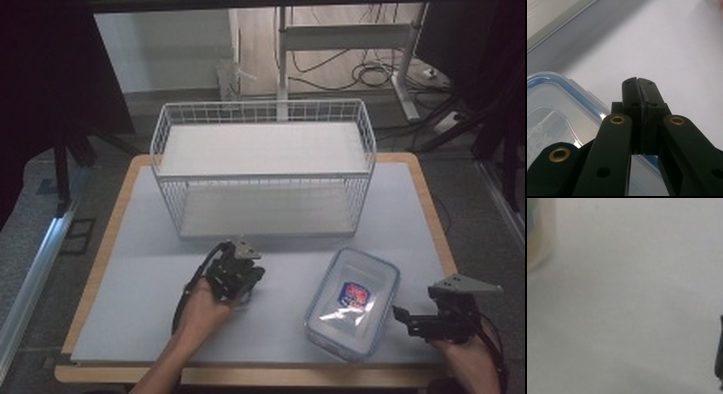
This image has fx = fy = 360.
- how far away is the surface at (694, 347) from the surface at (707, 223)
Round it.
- Roughly 6 centimeters
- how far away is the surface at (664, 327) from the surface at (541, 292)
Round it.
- Roughly 5 centimeters
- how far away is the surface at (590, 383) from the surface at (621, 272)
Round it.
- Roughly 5 centimeters
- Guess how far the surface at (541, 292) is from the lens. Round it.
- Roughly 15 centimeters
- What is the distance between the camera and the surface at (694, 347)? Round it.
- Roughly 14 centimeters
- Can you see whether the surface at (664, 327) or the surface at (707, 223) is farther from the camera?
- The surface at (707, 223)
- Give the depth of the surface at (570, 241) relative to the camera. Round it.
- Roughly 16 centimeters
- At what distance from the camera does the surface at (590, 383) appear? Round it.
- Roughly 13 centimeters
